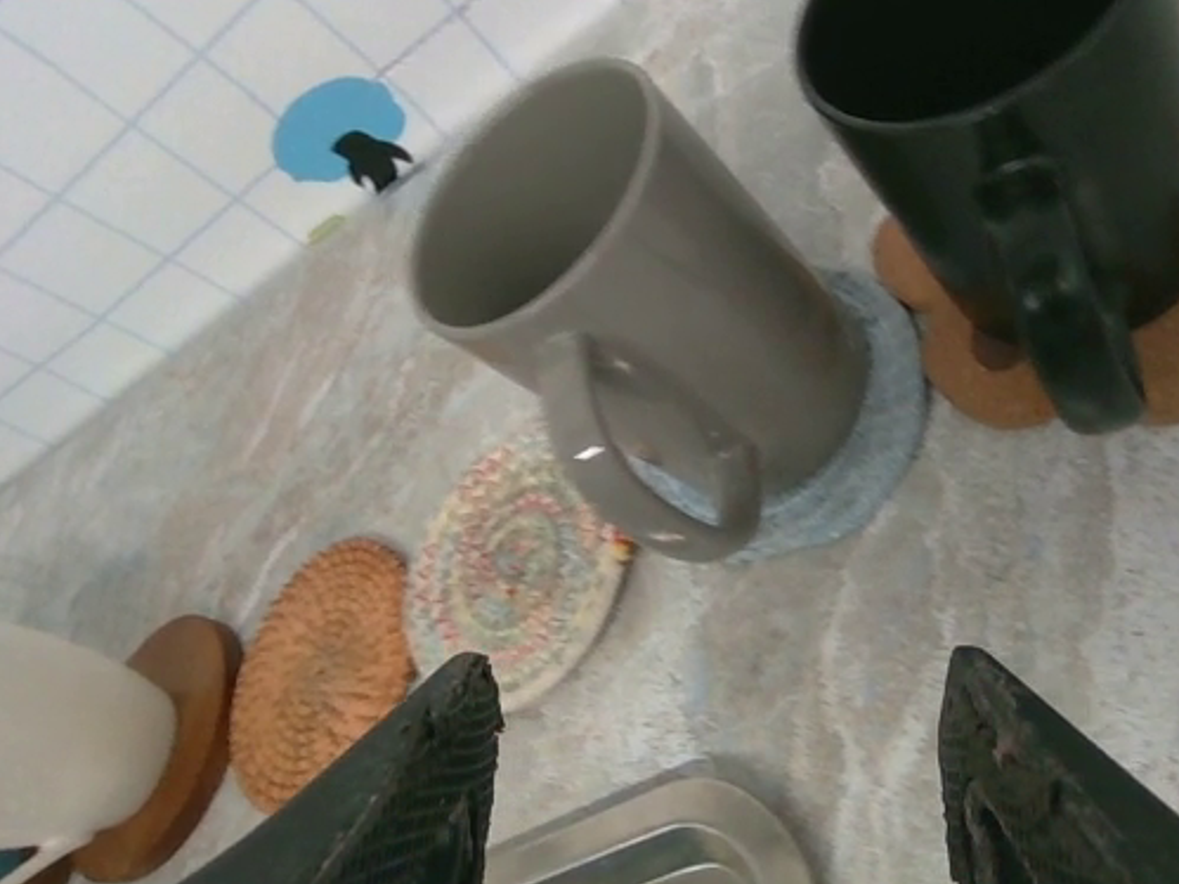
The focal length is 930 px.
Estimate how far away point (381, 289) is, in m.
0.49
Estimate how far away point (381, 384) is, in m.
0.45
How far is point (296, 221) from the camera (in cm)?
60.1
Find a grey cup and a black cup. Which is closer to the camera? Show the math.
Grey cup: at (646, 303), depth: about 20.8 cm
Black cup: at (1012, 105), depth: about 17.6 cm
Comparison: 17.6 < 20.8
Answer: black cup
